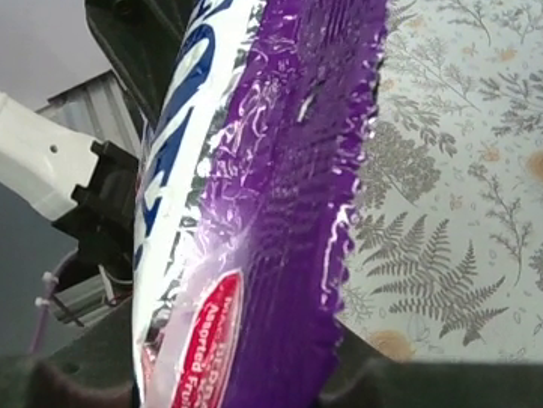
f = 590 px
Along the camera's viewing axis, point (349,164) is 2.7 in out.
Along the camera's viewing axis, point (525,331) is 19.0 in out.
Along the camera's viewing axis, point (242,351) is 2.8 in out.
Along the camera's viewing axis, point (113,199) is 18.9 in out.
